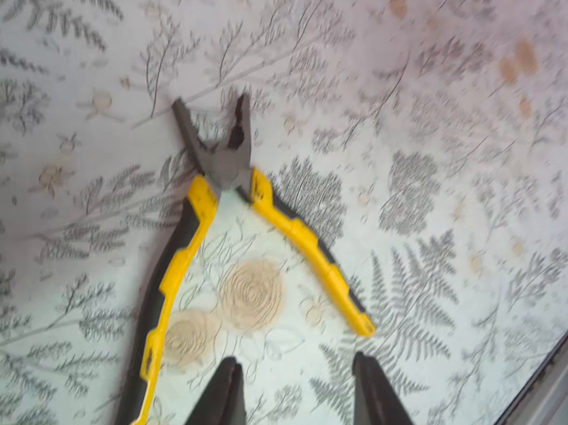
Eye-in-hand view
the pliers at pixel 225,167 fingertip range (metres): 0.113
